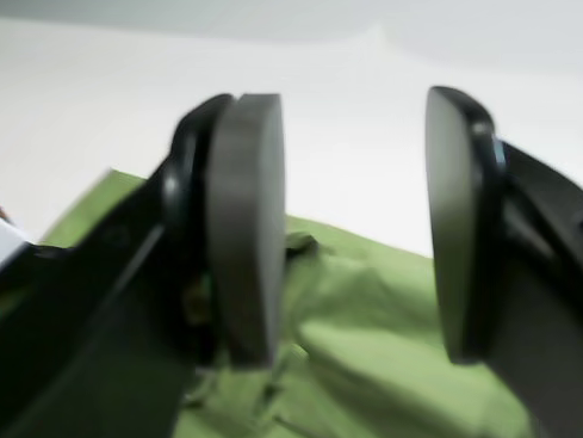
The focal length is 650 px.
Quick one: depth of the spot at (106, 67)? ~58.0 cm.
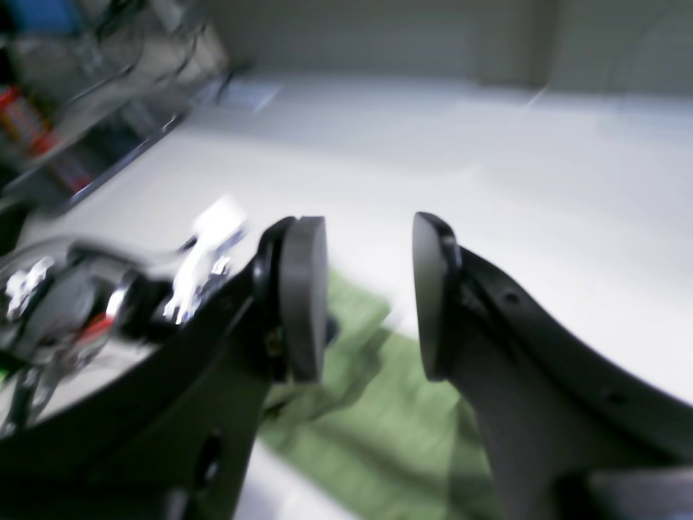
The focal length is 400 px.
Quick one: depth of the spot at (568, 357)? ~6.1 cm.
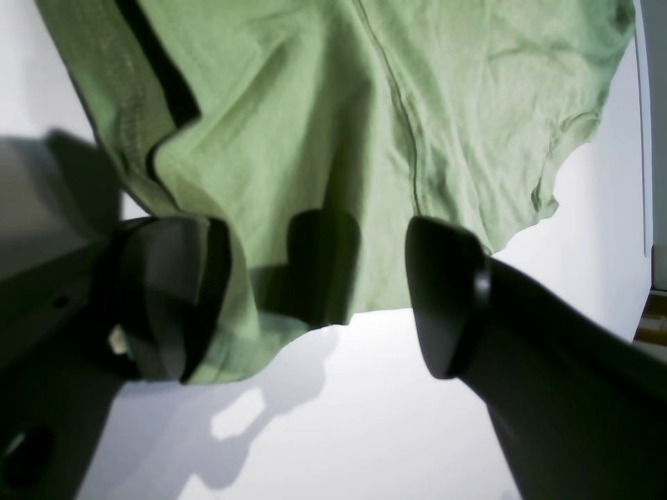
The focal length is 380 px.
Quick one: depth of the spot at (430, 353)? ~9.4 cm.
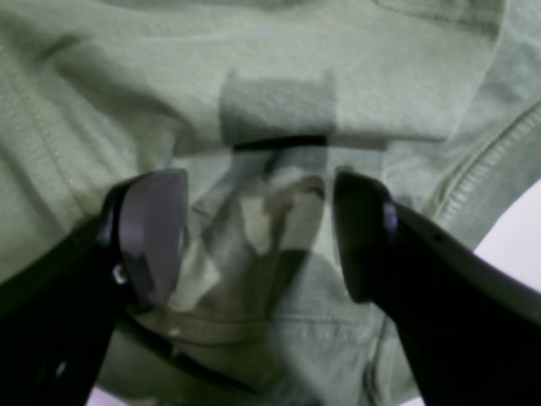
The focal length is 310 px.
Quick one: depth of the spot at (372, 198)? ~8.4 cm.
